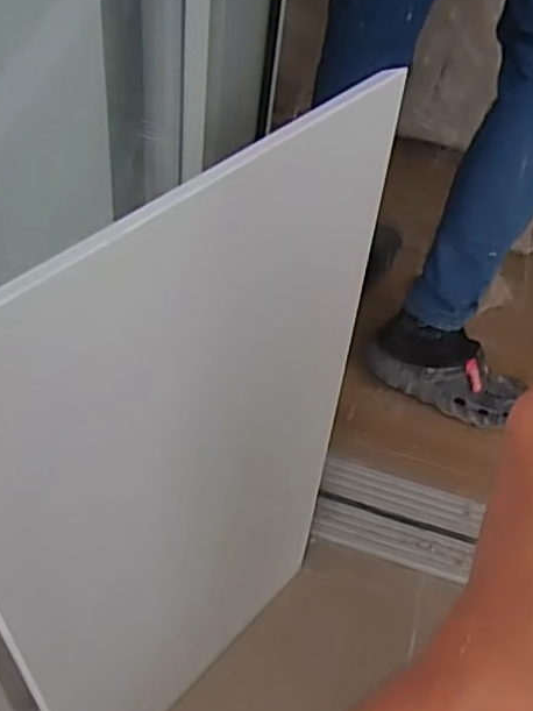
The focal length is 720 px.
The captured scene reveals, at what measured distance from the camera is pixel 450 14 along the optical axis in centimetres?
140.8

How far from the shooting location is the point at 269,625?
0.939m

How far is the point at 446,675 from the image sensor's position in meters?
0.221

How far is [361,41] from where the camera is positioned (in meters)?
0.975

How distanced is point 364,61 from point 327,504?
1.983ft

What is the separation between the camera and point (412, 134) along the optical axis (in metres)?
1.561

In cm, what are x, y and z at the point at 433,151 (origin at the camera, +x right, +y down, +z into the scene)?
(34.1, -41.7, 152.9)

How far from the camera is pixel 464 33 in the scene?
4.702ft

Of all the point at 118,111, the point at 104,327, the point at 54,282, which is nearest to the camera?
the point at 54,282

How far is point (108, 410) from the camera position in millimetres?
419

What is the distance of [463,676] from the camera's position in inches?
8.56

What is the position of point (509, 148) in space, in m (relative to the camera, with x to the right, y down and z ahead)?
(0.304, -0.259, 0.943)

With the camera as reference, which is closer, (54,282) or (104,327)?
(54,282)

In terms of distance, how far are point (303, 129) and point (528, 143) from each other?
0.593 m

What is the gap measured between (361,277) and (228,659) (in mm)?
550

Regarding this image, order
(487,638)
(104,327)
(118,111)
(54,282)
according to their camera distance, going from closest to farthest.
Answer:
(487,638)
(54,282)
(104,327)
(118,111)

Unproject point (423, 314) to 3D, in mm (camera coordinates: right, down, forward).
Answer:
(226, -58, 1064)

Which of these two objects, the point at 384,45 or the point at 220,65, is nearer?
the point at 220,65

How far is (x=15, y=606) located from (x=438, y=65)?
1.358 m

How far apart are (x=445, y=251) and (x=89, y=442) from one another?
0.733m

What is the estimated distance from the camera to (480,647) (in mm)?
215

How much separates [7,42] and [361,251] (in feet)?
3.168

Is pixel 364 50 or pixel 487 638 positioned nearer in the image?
pixel 487 638
